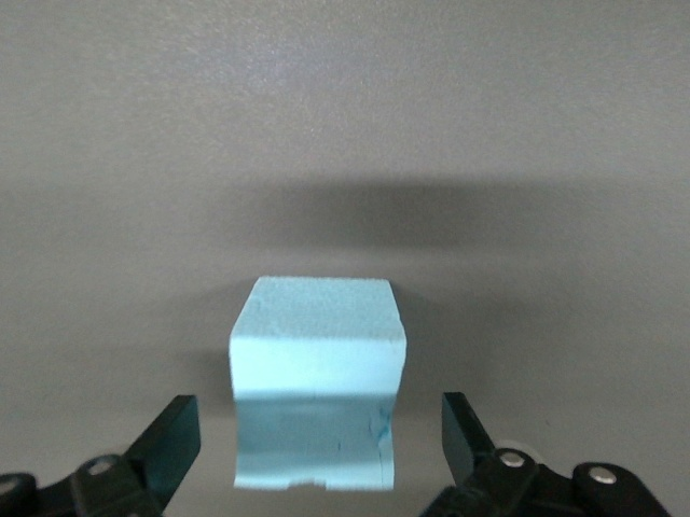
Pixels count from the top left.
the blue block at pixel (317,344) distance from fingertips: 0.051 m.
